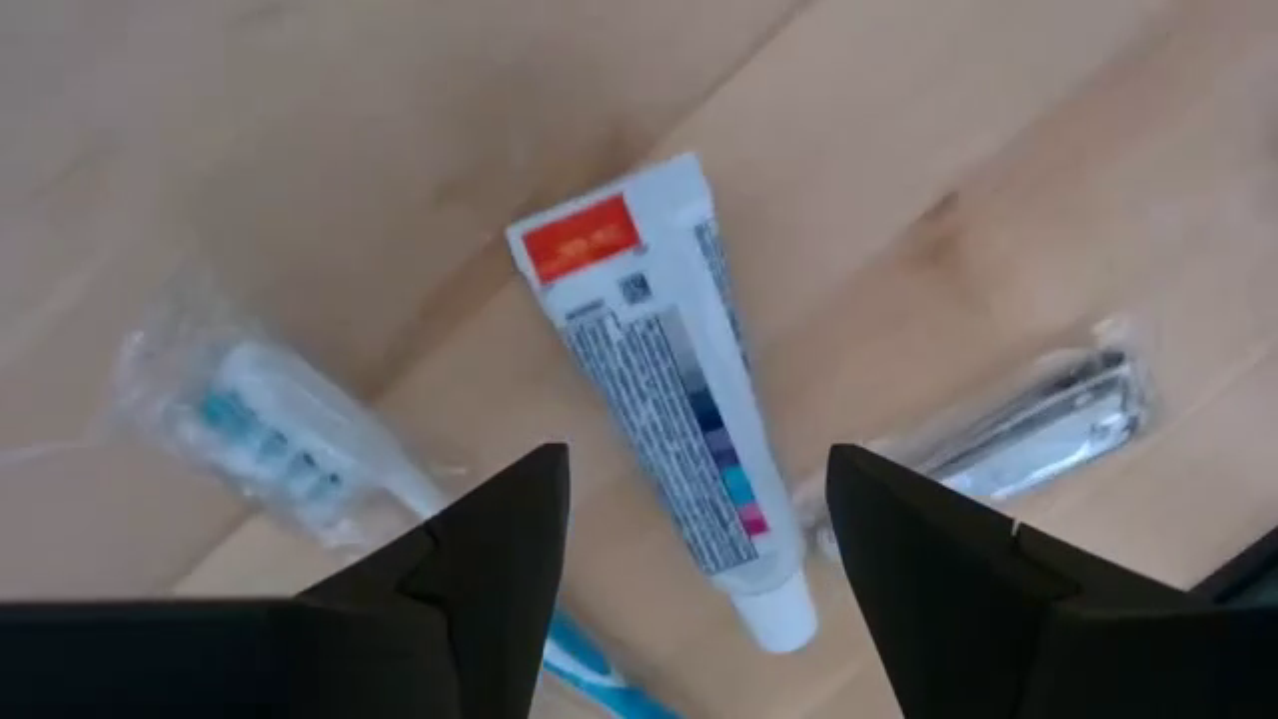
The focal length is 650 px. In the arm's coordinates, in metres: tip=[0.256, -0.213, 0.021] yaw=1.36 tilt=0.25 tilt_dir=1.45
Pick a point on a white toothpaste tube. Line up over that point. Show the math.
White toothpaste tube: pixel (669, 432)
Spot straight below the gripper: (678, 441)
Error right in the image: about -0.001 m
Error up in the image: about 0.002 m
Image right, in the arm's axes = (cos(yaw), sin(yaw)) = (cos(1.36), sin(1.36)) = (0.209, 0.978)
Image up, in the arm's axes = (-sin(yaw), cos(yaw)) = (-0.978, 0.209)
Move = error right * image right + error up * image up = -0.001 * (0.209, 0.978) + 0.002 * (-0.978, 0.209) = (-0.002, -0.001) m
Goal = tip + move = (0.256, -0.213) + (-0.002, -0.001) = (0.254, -0.214) m
Length of the move = sqrt((-0.002)^2 + (-0.001)^2) = 0.002 m
Lined up to begin with (within 0.02 m)? 0.002 < 0.02, so yes
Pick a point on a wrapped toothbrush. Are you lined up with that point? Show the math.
Wrapped toothbrush: pixel (262, 432)
Spot straight below the gripper: (678, 441)
Error right in the image: about -0.073 m
Error up in the image: about 0.007 m
Image right, in the arm's axes = (cos(yaw), sin(yaw)) = (cos(1.36), sin(1.36)) = (0.209, 0.978)
Image up, in the arm's axes = (-sin(yaw), cos(yaw)) = (-0.978, 0.209)
Move = error right * image right + error up * image up = -0.073 * (0.209, 0.978) + 0.007 * (-0.978, 0.209) = (-0.022, -0.070) m
Goal = tip + move = (0.256, -0.213) + (-0.022, -0.070) = (0.234, -0.283) m
Length of the move = sqrt((-0.022)^2 + (-0.070)^2) = 0.073 m
Lined up (within 0.02 m)? 0.073 >= 0.02, so no
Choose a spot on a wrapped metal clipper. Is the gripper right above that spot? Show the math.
Wrapped metal clipper: pixel (1039, 408)
Spot straight below the gripper: (678, 441)
Error right in the image: about 0.084 m
Error up in the image: about -0.001 m
Image right, in the arm's axes = (cos(yaw), sin(yaw)) = (cos(1.36), sin(1.36)) = (0.209, 0.978)
Image up, in the arm's axes = (-sin(yaw), cos(yaw)) = (-0.978, 0.209)
Move = error right * image right + error up * image up = 0.084 * (0.209, 0.978) + (-0.001) * (-0.978, 0.209) = (0.019, 0.082) m
Goal = tip + move = (0.256, -0.213) + (0.019, 0.082) = (0.275, -0.131) m
Length of the move = sqrt(0.019^2 + 0.082^2) = 0.084 m
Lined up (within 0.02 m)? 0.084 >= 0.02, so no
